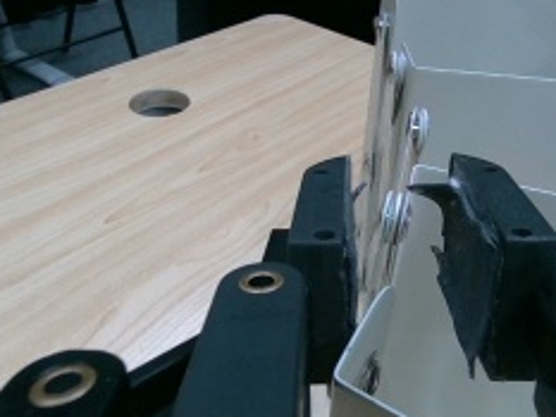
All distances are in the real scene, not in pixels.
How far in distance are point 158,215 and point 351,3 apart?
105.6 centimetres

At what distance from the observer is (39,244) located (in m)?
0.332

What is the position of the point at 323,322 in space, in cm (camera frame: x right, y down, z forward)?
(0.7, 1.8, 8.3)

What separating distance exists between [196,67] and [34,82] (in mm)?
1511

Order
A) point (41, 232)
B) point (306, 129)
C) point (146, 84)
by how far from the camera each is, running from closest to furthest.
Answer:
point (41, 232)
point (306, 129)
point (146, 84)

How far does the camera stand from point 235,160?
403mm

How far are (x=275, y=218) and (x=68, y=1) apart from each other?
1.863 meters

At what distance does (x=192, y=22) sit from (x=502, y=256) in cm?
160.2

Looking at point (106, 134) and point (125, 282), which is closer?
point (125, 282)

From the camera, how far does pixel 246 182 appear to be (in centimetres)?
38.1

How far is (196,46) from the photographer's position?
0.565 m

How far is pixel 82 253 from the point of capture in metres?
0.326

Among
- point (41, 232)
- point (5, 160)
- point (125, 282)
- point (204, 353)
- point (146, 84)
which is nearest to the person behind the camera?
point (204, 353)

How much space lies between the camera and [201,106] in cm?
46.6

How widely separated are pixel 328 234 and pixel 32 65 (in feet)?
6.752

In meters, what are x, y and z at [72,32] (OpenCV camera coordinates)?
(-0.757, -0.665, 2.112)

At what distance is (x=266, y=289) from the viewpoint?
0.075m

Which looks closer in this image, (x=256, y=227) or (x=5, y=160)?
(x=256, y=227)

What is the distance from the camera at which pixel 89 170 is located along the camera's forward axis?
0.391 m

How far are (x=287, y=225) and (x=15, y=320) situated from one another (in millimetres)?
157

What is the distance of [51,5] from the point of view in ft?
6.905

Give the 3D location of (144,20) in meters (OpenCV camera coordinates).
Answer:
(-0.535, -0.775, 2.258)

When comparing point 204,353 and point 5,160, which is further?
point 5,160
